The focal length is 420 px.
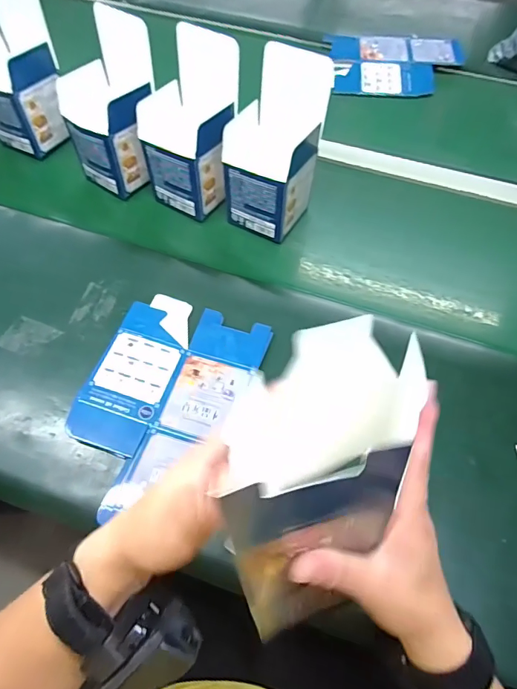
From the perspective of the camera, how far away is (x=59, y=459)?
408mm

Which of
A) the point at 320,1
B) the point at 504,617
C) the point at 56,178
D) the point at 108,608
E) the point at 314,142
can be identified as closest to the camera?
the point at 108,608

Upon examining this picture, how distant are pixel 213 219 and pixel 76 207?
0.729ft

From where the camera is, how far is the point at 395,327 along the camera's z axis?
482 millimetres

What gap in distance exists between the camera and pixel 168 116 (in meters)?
0.52

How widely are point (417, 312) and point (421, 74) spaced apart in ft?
1.49

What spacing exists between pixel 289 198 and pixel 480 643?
0.44 meters

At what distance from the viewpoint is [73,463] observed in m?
0.41

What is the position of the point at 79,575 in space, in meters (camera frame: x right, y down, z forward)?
(-0.102, 0.131, 0.239)

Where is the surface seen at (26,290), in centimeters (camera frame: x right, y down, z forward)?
(-27.2, -6.3, 49.3)

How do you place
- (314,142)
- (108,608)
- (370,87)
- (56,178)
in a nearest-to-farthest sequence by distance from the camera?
(108,608) < (314,142) < (56,178) < (370,87)

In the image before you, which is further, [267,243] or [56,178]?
[56,178]

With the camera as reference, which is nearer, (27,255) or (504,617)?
(504,617)

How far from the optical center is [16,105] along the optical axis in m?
0.54

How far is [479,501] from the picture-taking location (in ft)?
1.30

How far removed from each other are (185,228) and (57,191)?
229 millimetres

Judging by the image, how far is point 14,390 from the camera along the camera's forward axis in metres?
0.44

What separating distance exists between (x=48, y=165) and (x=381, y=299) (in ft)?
1.68

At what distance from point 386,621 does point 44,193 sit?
2.270 ft

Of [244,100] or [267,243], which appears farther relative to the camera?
[267,243]

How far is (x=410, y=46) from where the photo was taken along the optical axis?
2.343 feet

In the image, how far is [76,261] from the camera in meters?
0.52

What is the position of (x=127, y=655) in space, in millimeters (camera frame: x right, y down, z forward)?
(-70, 166, 225)
